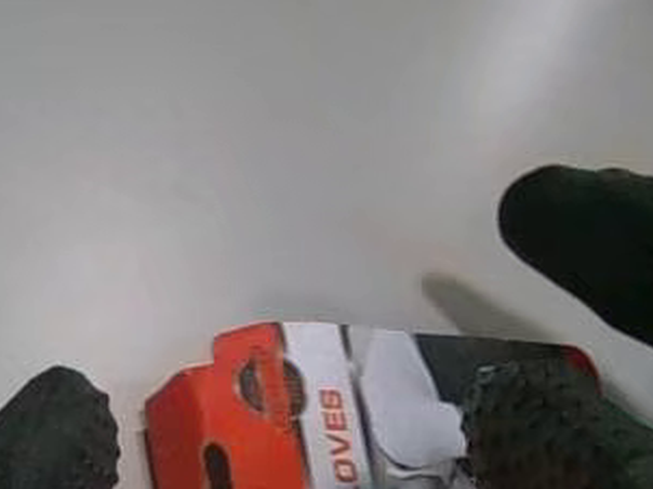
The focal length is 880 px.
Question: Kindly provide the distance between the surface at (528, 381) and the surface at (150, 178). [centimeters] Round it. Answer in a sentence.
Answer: The 3D distance between the surface at (528, 381) and the surface at (150, 178) comes to 14 centimeters.

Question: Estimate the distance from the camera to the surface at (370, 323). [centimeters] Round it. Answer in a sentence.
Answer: Relative to the camera, the surface at (370, 323) sits at a depth of 21 centimeters.

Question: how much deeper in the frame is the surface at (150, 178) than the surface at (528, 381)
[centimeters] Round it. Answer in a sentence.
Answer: Subtracting the depth of the surface at (528, 381) from that of the surface at (150, 178) gives 12 centimeters.

